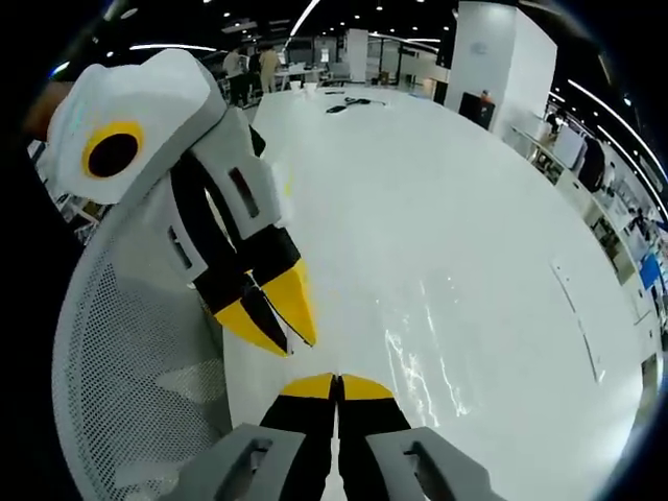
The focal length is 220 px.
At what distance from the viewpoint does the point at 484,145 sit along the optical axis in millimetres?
635

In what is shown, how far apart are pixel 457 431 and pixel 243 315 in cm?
23.5

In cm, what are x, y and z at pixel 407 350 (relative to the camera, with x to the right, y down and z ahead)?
(7.7, 8.7, 21.3)

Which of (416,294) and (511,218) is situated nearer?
(416,294)

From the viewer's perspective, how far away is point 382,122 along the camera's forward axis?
0.63 m

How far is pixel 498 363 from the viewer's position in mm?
196

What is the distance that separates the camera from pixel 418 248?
294mm

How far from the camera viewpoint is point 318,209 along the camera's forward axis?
0.34m

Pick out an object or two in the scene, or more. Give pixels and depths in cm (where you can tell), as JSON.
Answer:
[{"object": "white table", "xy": [418, 189], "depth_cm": 38.3}, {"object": "clear zip bag", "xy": [423, 372]}]

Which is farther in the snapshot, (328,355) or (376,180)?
(376,180)

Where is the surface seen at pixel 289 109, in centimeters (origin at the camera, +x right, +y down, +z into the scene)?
(-19.3, -67.6, 74.0)

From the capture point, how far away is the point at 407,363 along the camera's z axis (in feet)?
0.67

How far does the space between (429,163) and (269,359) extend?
52.4 cm

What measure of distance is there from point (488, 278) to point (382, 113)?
31.03 inches

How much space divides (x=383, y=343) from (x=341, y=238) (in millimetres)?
152

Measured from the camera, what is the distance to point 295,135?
21.02 inches

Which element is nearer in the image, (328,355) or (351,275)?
(328,355)

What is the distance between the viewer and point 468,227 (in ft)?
1.08
